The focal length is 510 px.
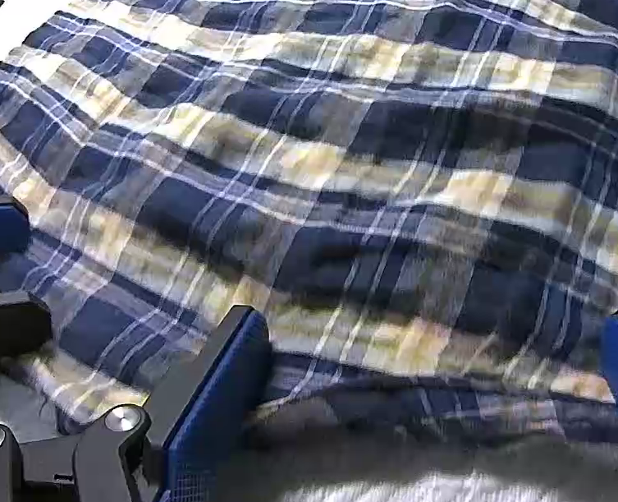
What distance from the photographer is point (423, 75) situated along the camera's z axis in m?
0.14

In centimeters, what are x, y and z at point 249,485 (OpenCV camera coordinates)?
(-1.7, 5.5, 11.1)

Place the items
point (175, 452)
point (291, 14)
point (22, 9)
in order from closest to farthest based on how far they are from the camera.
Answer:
point (175, 452), point (291, 14), point (22, 9)

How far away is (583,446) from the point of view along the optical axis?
101mm

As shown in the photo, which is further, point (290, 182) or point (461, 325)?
point (290, 182)

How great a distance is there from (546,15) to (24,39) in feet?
0.80

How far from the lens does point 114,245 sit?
0.461 feet

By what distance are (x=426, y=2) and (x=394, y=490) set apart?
0.495 feet

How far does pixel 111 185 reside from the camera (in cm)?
15.0

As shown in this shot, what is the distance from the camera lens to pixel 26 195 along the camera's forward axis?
0.525ft

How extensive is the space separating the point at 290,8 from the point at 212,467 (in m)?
0.16

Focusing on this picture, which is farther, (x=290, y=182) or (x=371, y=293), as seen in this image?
(x=290, y=182)

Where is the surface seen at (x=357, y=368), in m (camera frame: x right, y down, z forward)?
(0.010, 0.026, 0.109)

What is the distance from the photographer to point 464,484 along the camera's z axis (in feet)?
0.34

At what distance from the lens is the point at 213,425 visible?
9.1 centimetres

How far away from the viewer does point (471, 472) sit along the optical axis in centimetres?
10.3

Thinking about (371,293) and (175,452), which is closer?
(175,452)

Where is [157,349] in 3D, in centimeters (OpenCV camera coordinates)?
(-3.9, 2.5, 12.4)

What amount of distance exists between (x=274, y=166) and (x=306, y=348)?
0.05m

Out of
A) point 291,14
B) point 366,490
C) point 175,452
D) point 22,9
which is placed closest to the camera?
point 175,452

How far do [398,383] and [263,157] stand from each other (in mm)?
74

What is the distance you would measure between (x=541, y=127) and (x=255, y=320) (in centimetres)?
9.0

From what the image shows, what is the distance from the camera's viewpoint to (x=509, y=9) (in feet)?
0.49
